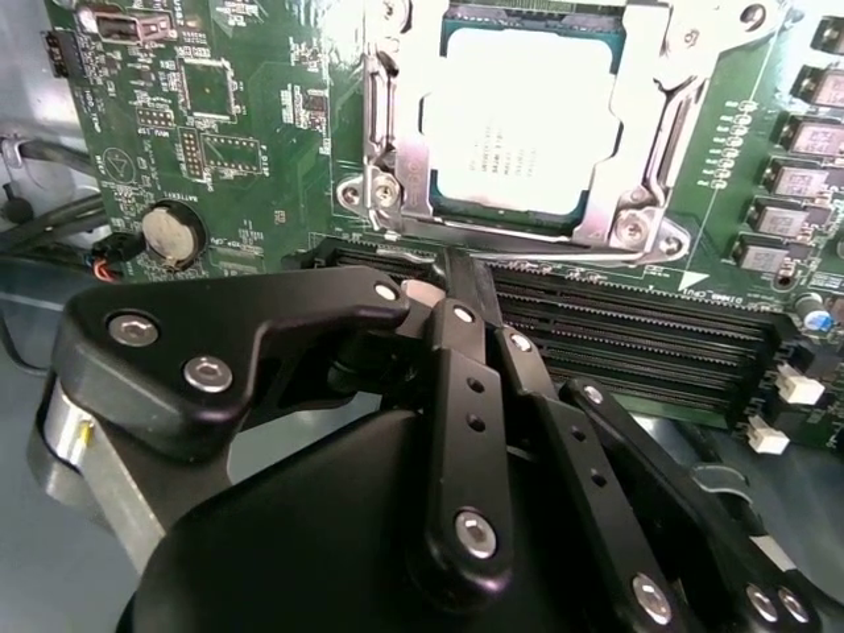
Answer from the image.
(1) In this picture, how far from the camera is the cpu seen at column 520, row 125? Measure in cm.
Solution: Approx. 13.2 centimeters.
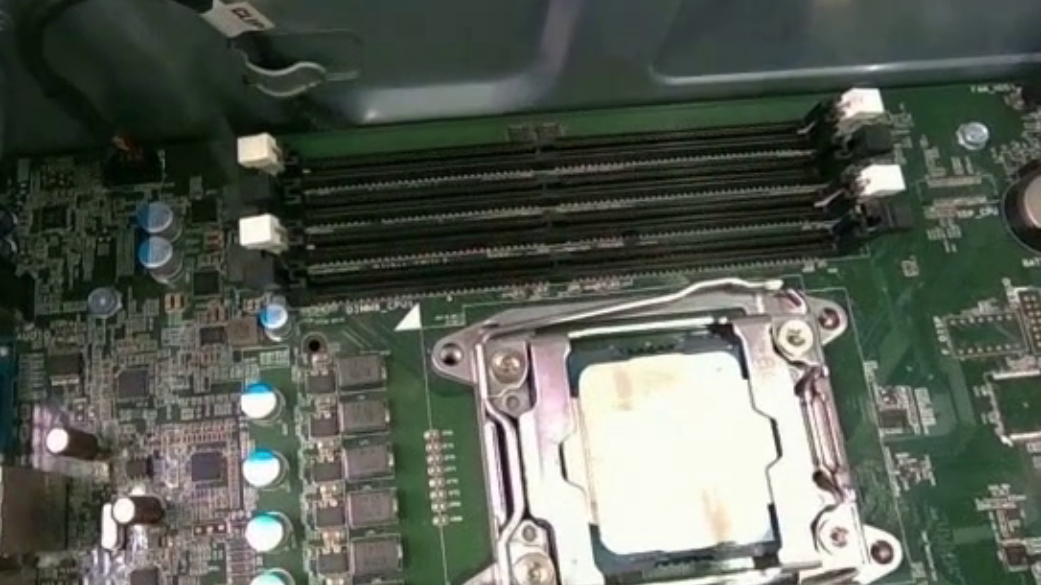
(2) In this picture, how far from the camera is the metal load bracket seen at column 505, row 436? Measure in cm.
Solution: Approx. 17.6 centimeters.
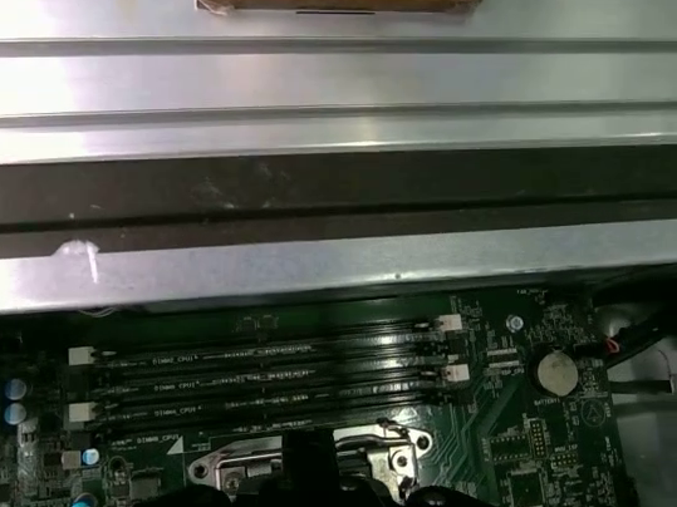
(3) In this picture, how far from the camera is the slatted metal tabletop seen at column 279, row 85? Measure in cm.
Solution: Approx. 26.1 centimeters.
